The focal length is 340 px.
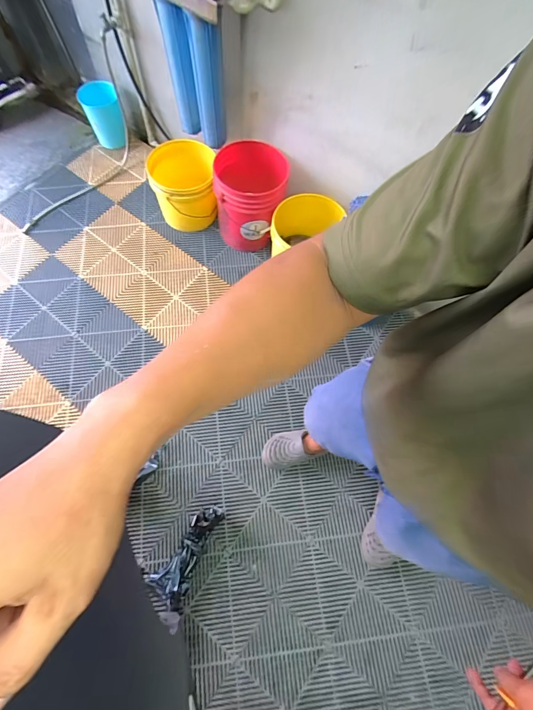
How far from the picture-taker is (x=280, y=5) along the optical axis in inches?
36.30

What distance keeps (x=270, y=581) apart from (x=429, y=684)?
0.546 metres

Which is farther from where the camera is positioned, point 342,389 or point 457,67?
point 457,67

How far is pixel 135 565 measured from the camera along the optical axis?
1.134 meters

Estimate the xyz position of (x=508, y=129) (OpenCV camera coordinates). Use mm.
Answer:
(125, -117, 174)

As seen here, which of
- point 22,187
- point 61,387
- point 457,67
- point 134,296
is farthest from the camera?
point 22,187

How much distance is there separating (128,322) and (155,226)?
0.547 meters

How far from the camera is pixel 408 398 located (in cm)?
33.2

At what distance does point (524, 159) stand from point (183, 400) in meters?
0.224

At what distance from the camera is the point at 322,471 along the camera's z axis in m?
1.278

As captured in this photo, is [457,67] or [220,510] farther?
[220,510]

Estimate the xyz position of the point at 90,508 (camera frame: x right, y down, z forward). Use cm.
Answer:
(-8.9, 7.6, 17.1)

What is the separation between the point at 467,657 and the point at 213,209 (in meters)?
1.850

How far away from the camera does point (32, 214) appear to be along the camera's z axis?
5.267 feet

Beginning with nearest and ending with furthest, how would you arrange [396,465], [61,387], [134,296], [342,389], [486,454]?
1. [486,454]
2. [396,465]
3. [342,389]
4. [61,387]
5. [134,296]

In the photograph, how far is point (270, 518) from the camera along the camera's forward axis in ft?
4.045

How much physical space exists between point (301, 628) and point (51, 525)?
1273 mm

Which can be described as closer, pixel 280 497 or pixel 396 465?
pixel 396 465

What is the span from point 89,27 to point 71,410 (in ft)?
5.952

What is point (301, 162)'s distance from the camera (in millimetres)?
1226

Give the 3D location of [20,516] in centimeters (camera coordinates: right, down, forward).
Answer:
(-11.6, 7.5, 15.8)

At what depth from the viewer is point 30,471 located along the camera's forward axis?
17.9 centimetres

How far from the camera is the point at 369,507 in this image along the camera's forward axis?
1254 mm
